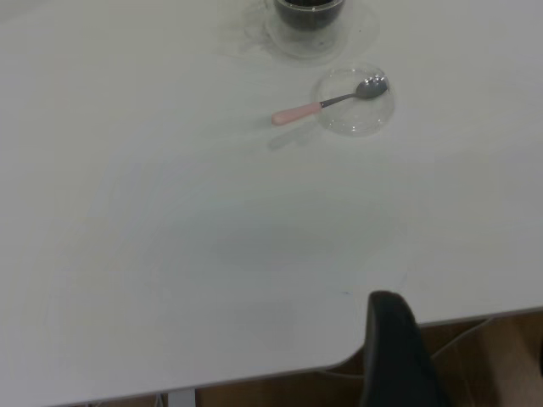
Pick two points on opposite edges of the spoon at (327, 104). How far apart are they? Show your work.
Physical size ≈ 13.2 cm
Edge pixels: (276, 124), (386, 82)
Size in the image = √((386 - 276)² + (124 - 82)²) = 118 px
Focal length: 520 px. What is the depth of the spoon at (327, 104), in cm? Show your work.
Depth = focal length × physical size / size in the image = 520 × 13.2 / 118 = 58.2 cm
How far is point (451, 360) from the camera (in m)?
1.342
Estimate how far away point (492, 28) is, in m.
0.601
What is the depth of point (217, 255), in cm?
48.8
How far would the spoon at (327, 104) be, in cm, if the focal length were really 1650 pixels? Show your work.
Depth = focal length × physical size / size in the image = 1650 × 13.2 / 118 = 184.6 cm
